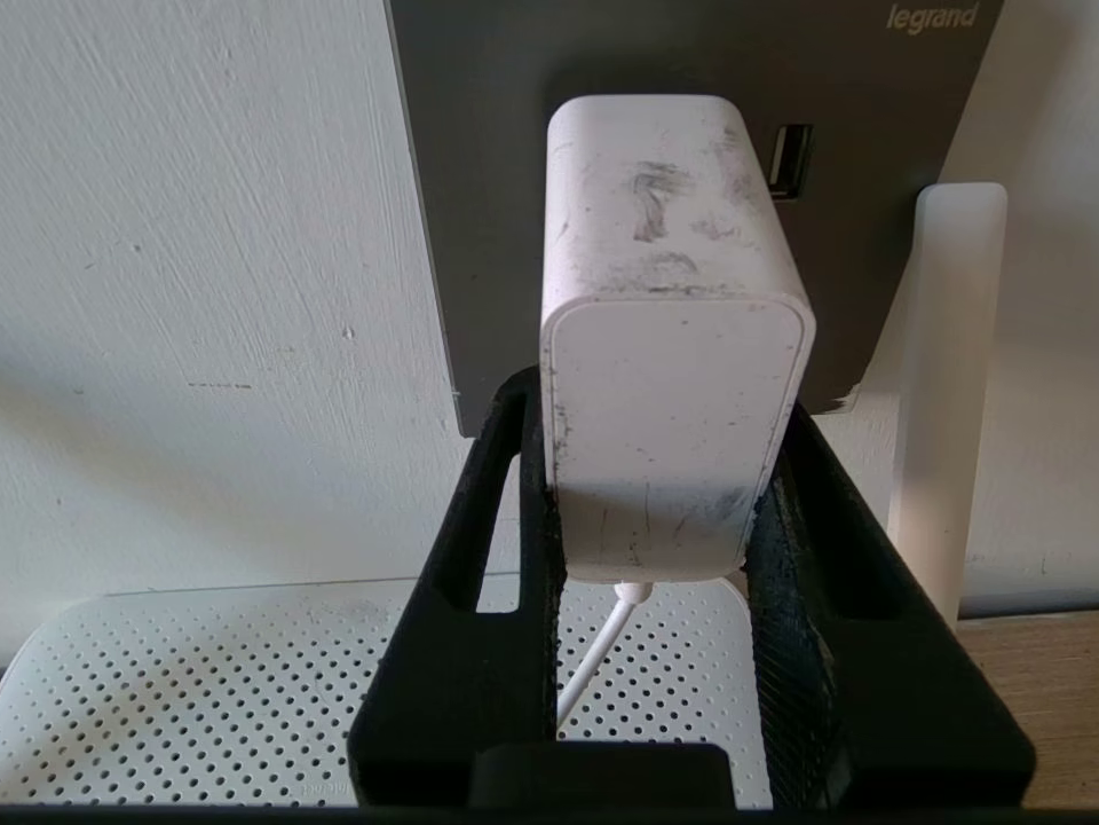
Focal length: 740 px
Q1. Does the left side of the frame lie nearer to the dark grey wall socket than the right side does? Answer in JSON.
A1. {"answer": "no"}

Q2. To make the dark grey wall socket bump the white adapter by a sideways shove, should the shove go leftward or rightward, as the camera sees it? Answer in JSON.
A2. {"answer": "leftward"}

